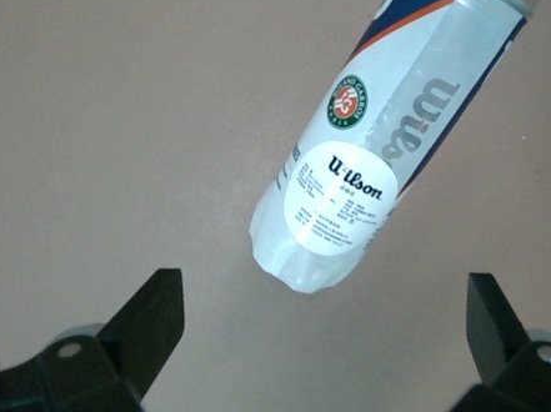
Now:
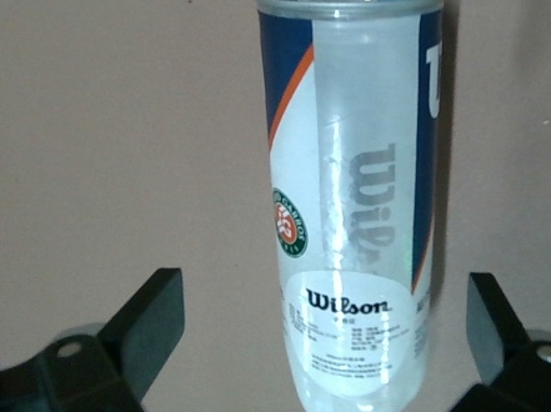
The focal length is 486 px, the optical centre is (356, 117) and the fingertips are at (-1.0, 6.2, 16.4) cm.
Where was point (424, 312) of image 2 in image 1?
[388, 219]
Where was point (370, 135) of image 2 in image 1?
[451, 70]
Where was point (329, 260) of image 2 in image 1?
[366, 140]
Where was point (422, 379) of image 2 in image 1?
[353, 268]
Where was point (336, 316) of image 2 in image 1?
[343, 185]
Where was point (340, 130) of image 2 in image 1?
[436, 56]
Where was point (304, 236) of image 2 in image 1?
[359, 116]
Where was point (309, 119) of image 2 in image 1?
[421, 38]
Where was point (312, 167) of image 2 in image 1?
[401, 71]
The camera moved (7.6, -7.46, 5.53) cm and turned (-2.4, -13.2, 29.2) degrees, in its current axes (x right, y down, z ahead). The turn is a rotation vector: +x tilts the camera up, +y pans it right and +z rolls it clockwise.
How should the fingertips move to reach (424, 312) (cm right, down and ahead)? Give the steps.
Match in image 1: (388, 219)
Lens distortion: small
Corrected for the turn = (388, 219) rotated by (2.4, 13.2, -29.2) degrees = (543, 145)
Shift in y = 145 - 312 = -167 px
Pixels from centre = 145 - 117 = 28 px
Depth = (focal length · move down - pixels from centre · move ahead) / shift = (486 · (-7.46) - 28 · 5.53) / (-167) = (-3625.56 - 154.84) / (-167) = -3780.4 / (-167) = 22.6 cm
Right of the camera = (x - centre x) · depth / focal length = (424 - 356) · 22.6 / 486 = 3.2 cm
Down from the camera = (y - centre y) · depth / focal length = (312 - 117) · 22.6 / 486 = 9.1 cm
From the fingertips = (right, down, depth) - fingertips = (3.2, 9.1, 22.6) - (-1.0, 6.2, 16.4) = (4.2, 2.9, 6.2) cm
Between the fingers? no
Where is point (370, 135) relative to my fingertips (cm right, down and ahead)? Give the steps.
Match in image 1: (451, 70)
Lens distortion: small
Corrected for the turn = (451, 70) rotated by (2.4, 13.2, -29.2) degrees = (527, -27)
Shift in y = -27 - 135 = -162 px
Pixels from centre = -27 - 117 = -144 px
Depth = (focal length · move down - pixels from centre · move ahead) / shift = (486 · (-7.46) - (-144) · 5.53) / (-162) = (-3625.56 - (-796.32)) / (-162) = -2829.24 / (-162) = 17.5 cm
Right of the camera = (x - centre x) · depth / focal length = (370 - 356) · 17.5 / 486 = 0.5 cm
Down from the camera = (y - centre y) · depth / focal length = (135 - 117) · 17.5 / 486 = 0.6 cm
From the fingertips = (right, down, depth) - fingertips = (0.5, 0.6, 17.5) - (-1.0, 6.2, 16.4) = (1.5, -5.6, 1.1) cm
Between the fingers? no
